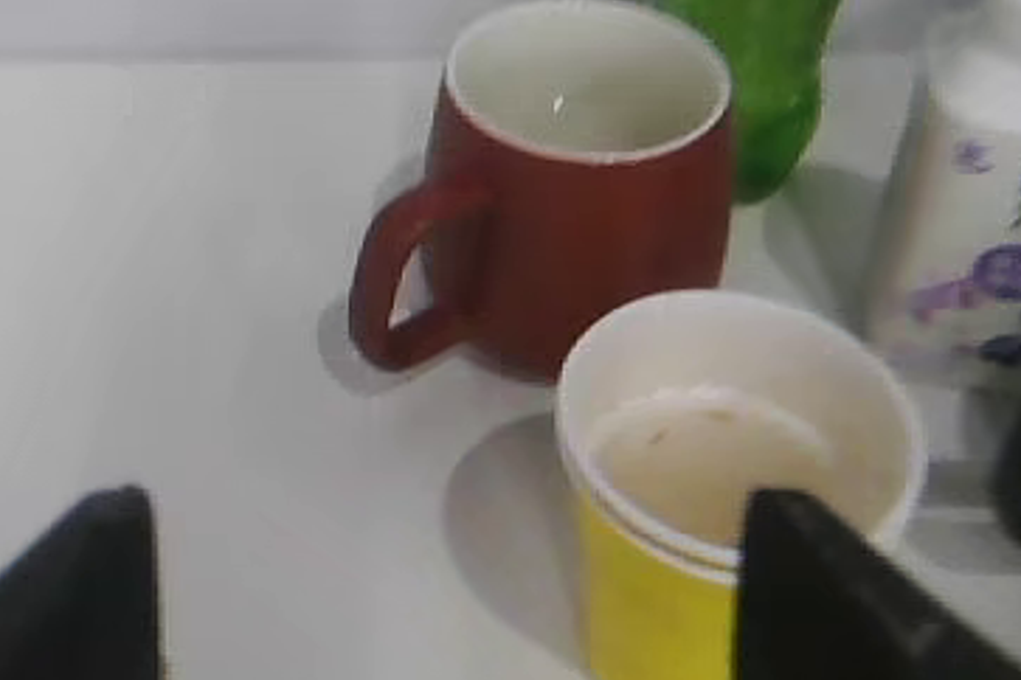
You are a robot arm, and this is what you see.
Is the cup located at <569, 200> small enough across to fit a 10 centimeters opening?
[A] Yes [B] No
[A] Yes
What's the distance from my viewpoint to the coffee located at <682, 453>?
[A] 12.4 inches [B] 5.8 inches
[A] 12.4 inches
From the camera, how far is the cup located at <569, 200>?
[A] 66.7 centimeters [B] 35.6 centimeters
[B] 35.6 centimeters
